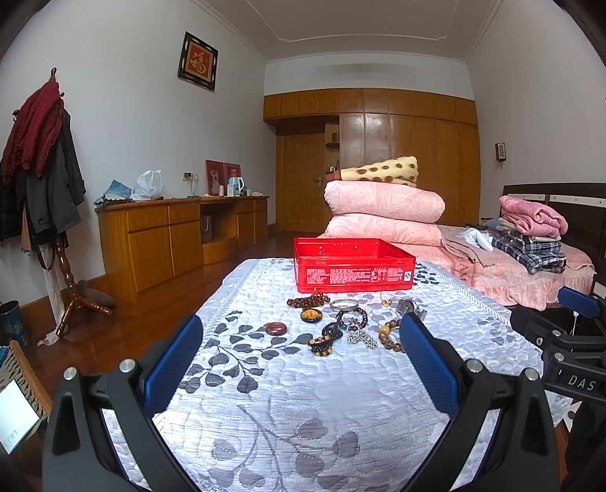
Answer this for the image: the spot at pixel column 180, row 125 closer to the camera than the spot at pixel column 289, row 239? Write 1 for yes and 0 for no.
1
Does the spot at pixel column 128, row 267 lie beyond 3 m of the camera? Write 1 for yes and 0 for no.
0
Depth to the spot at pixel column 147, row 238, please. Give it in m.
1.40
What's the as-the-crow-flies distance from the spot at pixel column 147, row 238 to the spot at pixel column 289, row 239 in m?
2.40
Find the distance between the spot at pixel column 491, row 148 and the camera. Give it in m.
2.45
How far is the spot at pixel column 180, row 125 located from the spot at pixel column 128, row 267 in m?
1.60
